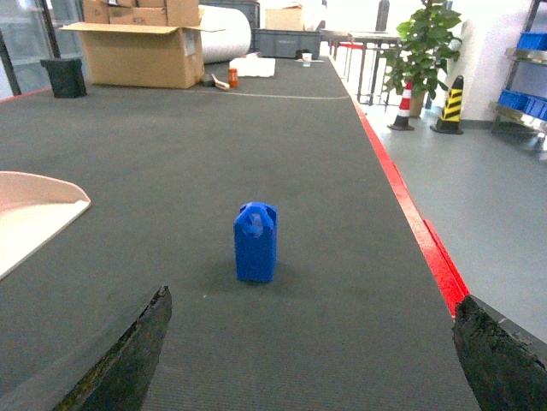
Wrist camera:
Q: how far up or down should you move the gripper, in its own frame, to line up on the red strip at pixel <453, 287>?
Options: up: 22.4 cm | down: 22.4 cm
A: down: 22.4 cm
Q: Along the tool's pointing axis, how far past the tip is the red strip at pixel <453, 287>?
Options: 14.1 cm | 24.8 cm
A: 24.8 cm
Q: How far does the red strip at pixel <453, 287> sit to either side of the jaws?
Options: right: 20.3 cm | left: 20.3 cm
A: right: 20.3 cm
